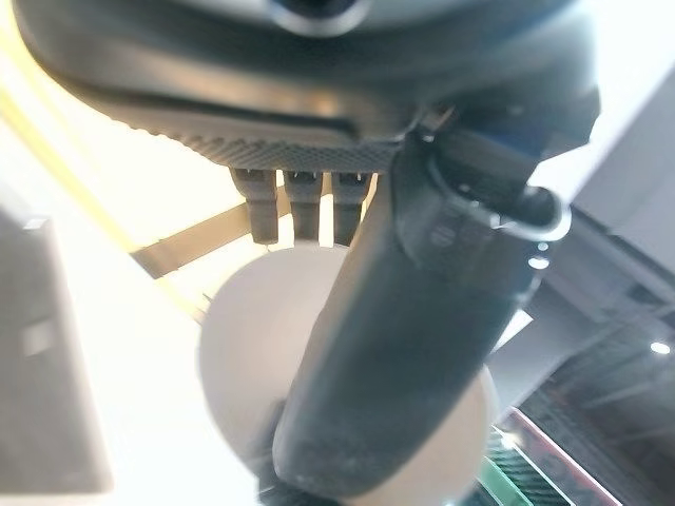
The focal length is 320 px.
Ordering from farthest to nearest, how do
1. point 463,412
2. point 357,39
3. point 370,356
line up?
point 463,412
point 370,356
point 357,39

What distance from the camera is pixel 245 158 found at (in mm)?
75

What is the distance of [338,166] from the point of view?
0.076 meters

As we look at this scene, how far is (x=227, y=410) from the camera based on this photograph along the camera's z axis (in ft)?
0.383

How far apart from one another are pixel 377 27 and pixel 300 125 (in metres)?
0.019

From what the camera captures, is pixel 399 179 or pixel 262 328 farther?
pixel 262 328

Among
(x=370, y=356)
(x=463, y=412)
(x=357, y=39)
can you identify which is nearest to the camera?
(x=357, y=39)

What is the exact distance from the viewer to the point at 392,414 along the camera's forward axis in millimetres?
76

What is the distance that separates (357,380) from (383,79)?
0.057 m

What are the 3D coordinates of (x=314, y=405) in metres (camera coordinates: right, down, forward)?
(-0.009, 0.034, 0.080)

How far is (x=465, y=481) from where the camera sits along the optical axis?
0.105m

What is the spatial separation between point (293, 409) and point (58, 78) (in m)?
0.083

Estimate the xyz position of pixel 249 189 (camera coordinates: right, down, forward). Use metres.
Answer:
(-0.037, -0.028, 0.115)

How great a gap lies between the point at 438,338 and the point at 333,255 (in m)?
0.068

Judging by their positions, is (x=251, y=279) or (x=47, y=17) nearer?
(x=47, y=17)

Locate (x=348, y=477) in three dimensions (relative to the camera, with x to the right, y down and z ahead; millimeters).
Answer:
(-1, 60, 93)

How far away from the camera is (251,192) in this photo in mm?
117

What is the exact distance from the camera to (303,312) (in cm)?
11.9

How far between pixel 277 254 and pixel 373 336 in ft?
0.225

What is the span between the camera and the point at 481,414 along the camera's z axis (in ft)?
0.342

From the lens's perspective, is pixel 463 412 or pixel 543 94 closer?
pixel 543 94

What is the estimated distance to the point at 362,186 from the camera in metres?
0.120
